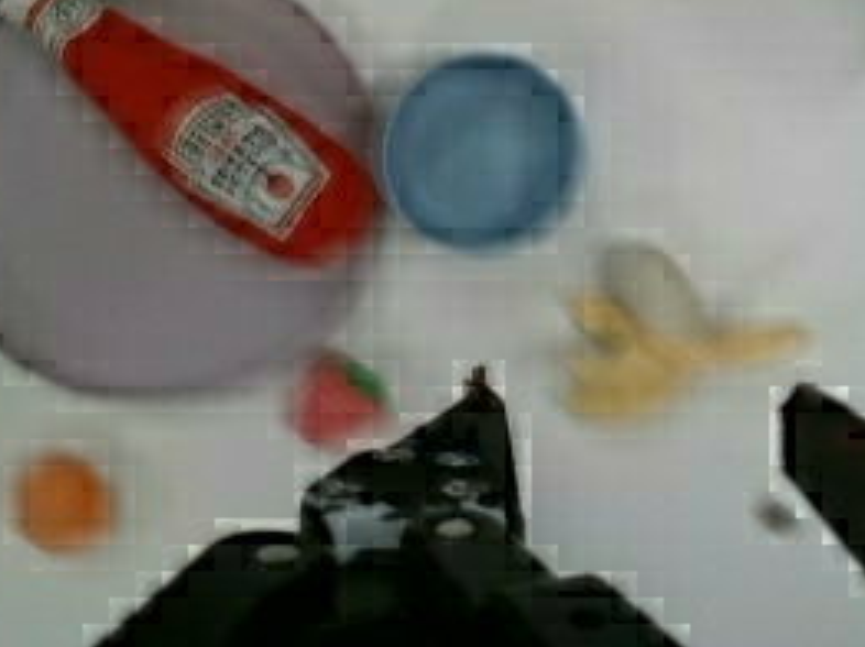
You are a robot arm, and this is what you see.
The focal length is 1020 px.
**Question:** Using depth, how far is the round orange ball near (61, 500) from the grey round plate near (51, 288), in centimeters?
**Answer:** They're about 11.5 cm apart.

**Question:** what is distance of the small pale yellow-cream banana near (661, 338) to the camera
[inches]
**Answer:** That's 22.0 in.

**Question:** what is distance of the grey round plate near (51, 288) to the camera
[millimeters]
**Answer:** About 568 mm from the camera.

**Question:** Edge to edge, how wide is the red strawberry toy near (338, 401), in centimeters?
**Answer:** My estimate is 5.1 cm.

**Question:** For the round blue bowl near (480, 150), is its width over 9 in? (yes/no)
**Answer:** No.

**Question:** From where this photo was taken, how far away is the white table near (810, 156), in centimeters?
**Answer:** The camera is 57.4 cm from the white table near (810, 156).

